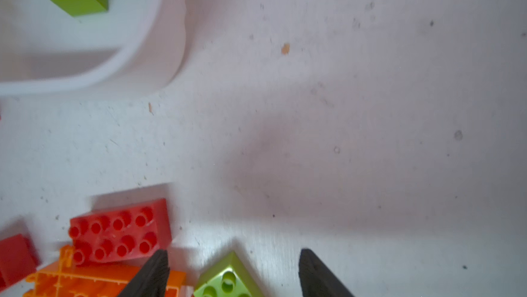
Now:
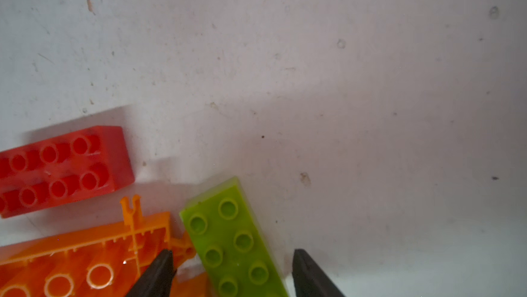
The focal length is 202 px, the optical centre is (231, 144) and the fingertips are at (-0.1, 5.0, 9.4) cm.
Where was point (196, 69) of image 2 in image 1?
[225, 160]
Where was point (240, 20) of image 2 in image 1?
[260, 126]
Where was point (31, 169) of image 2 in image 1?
[103, 234]
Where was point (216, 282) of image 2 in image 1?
out of view
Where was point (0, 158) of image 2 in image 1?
[82, 223]
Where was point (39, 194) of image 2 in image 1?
[107, 253]
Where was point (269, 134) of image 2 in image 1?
[279, 214]
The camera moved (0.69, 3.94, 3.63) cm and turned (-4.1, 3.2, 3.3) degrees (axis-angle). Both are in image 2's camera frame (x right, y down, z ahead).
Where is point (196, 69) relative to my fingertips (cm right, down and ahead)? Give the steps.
In image 1: (225, 160)
Lens distortion: small, but non-square pixels can throw off triangulation
Depth ≈ 11.2 cm
Right of the camera ≈ -1.9 cm
Down from the camera ≈ -3.9 cm
Offset = (right, down, depth) - fingertips = (-1.9, -3.9, 11.2) - (-0.1, 5.0, 9.4) = (-1.8, -8.9, 1.8) cm
Would the fingertips close on that exact spot? no
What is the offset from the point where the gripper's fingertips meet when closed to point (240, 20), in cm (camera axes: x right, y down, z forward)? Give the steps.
In image 1: (260, 126)
Lens distortion: small
With the camera's turn undone = (260, 126) rotated by (4.1, -3.2, -3.3) degrees = (247, 110)
Disparity in y = 110 - 20 = 90 px
Pixels from centre = 110 - 144 = -34 px
Depth = (focal length * move down - pixels from centre * move ahead) / disparity = (202 * 3.94 - (-34) * 3.63) / 90 = (795.88 - (-123.42)) / 90 = 919.3 / 90 = 10.2 cm
Right of the camera ≈ 0.5 cm
Down from the camera ≈ -5.9 cm
Offset = (right, down, depth) - fingertips = (0.5, -5.9, 10.2) - (-0.1, 5.0, 9.4) = (0.6, -10.9, 0.8) cm
Would the fingertips close on that exact spot? no
